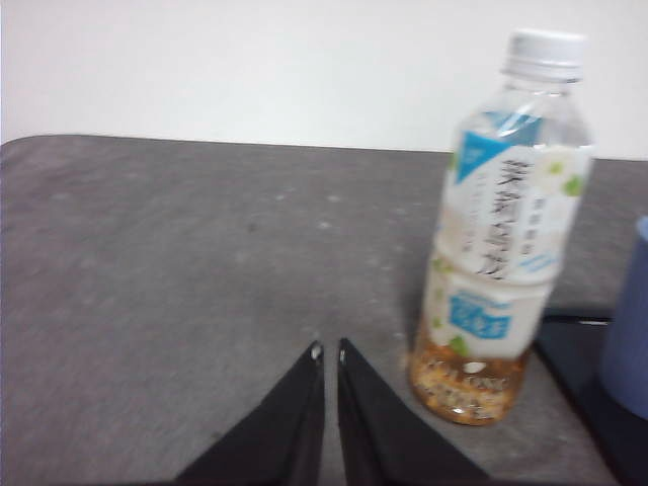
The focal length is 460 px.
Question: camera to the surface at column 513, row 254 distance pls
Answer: about 21.1 centimeters

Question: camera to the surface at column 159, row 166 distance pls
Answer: about 61.0 centimeters

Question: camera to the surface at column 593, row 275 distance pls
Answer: about 44.9 centimeters

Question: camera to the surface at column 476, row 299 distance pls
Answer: about 22.9 centimeters

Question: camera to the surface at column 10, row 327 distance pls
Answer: about 32.8 centimeters

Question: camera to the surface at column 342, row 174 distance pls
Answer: about 63.5 centimeters

